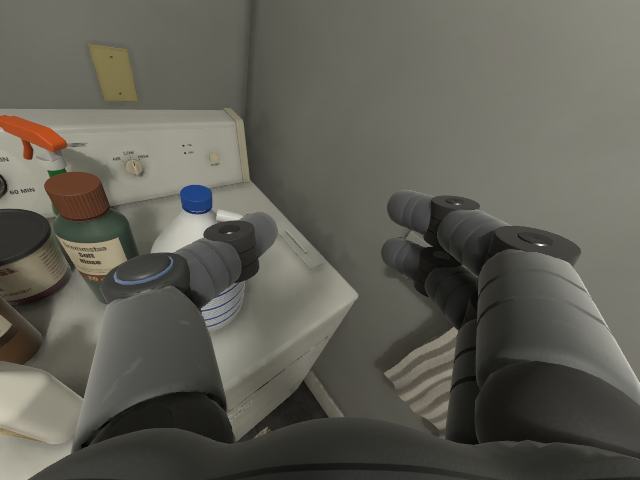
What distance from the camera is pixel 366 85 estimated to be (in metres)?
0.557

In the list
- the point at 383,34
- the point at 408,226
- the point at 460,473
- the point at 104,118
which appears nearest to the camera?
the point at 460,473

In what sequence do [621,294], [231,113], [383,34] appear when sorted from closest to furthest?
[621,294] < [383,34] < [231,113]

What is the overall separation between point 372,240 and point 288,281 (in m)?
0.252

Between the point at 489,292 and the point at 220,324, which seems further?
the point at 220,324

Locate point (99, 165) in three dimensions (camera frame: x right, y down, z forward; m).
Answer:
(-0.526, -0.178, 0.597)

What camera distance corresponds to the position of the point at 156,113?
67.6 centimetres

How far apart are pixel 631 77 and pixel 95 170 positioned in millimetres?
958

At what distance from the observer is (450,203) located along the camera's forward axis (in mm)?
118

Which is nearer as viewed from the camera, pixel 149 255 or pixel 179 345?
pixel 179 345

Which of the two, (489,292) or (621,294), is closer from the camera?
(489,292)

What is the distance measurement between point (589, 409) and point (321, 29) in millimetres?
770

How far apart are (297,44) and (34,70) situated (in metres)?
0.610

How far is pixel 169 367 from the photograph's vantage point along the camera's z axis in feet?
0.185

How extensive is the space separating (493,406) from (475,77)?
0.525 metres

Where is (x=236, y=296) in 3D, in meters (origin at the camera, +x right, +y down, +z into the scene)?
(-0.155, 0.105, 0.463)

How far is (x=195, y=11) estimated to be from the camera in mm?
675

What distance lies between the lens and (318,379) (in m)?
1.206

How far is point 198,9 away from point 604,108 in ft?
2.963

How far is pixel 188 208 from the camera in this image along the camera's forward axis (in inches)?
13.48

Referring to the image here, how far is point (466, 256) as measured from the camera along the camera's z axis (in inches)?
3.90

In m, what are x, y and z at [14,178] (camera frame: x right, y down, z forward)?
(-0.629, -0.127, 0.515)

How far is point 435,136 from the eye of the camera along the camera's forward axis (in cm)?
48.5
